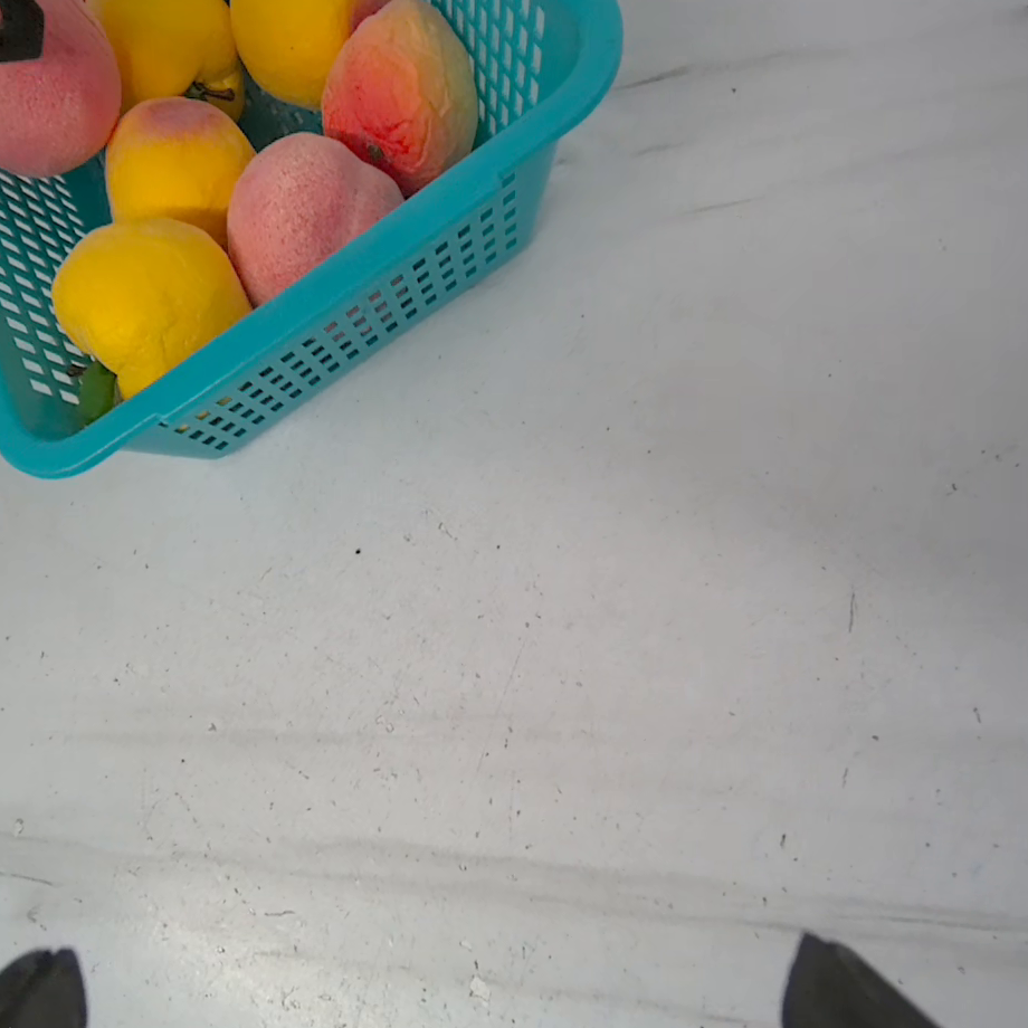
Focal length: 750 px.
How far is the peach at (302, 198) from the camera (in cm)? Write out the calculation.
True size ≈ 6.2 cm
Edges: (231, 251), (357, 158)
Size in pixels = √((357 - 231)² + (251 - 158)²) = 157 px
Depth = focal length · true size / size in pixels = 750 · 6.2 / 157 = 29.6 cm
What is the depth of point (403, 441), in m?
0.351
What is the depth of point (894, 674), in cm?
28.1
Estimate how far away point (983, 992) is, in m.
0.255
